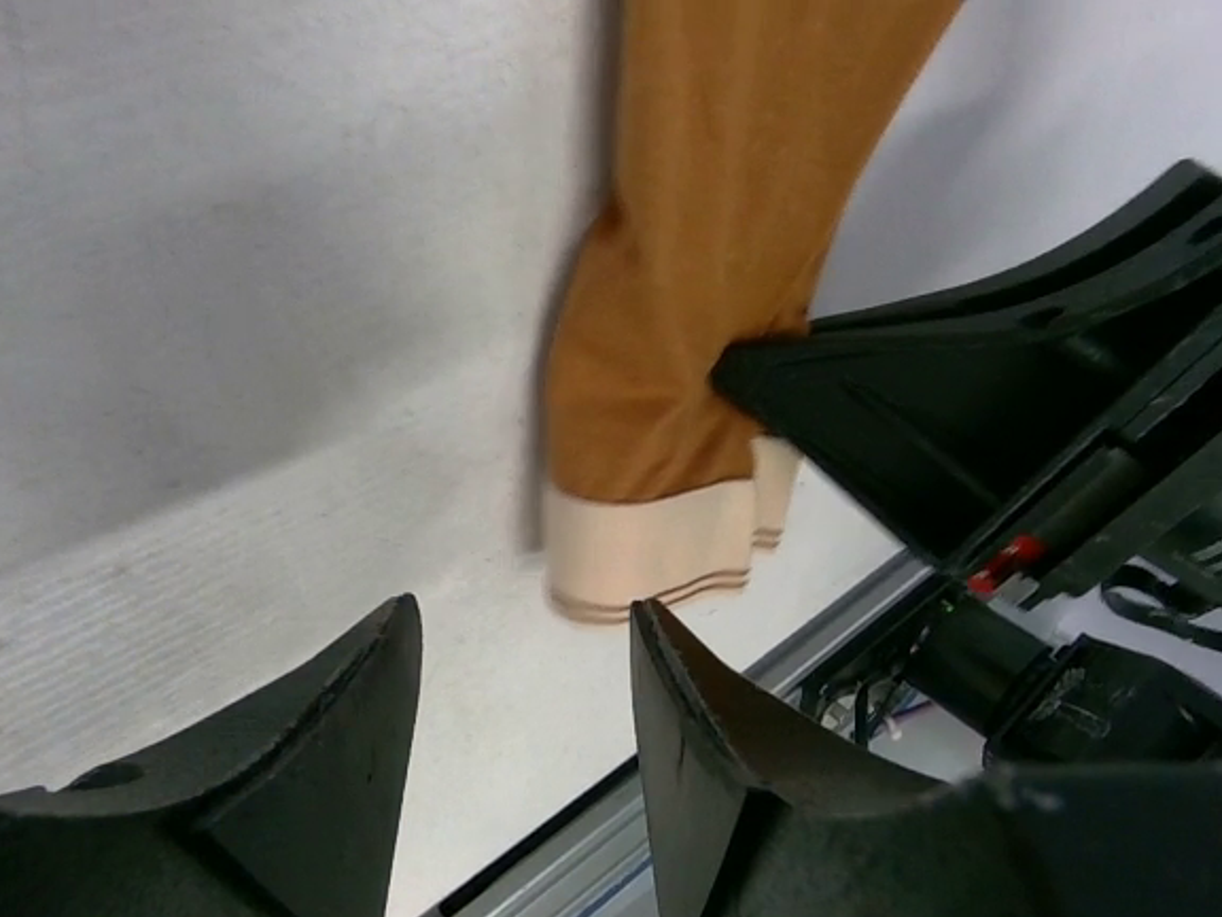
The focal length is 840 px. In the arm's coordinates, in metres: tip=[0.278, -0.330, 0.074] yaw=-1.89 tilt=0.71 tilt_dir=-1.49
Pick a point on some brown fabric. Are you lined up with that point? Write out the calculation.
Brown fabric: pixel (756, 109)
Where the gripper would land if lowered vertically: (374, 473)
Error right in the image: about 0.095 m
Error up in the image: about 0.066 m
Image right, in the arm's axes = (cos(yaw), sin(yaw)) = (cos(-1.89), sin(-1.89)) = (-0.314, -0.949)
Image up, in the arm's axes = (-sin(yaw), cos(yaw)) = (0.949, -0.314)
Move = error right * image right + error up * image up = 0.095 * (-0.314, -0.949) + 0.066 * (0.949, -0.314) = (0.033, -0.111) m
Goal = tip + move = (0.278, -0.330) + (0.033, -0.111) = (0.311, -0.441) m
Length of the move = sqrt(0.033^2 + (-0.111)^2) = 0.116 m
Lined up (within 0.02 m)? 0.116 >= 0.02, so no
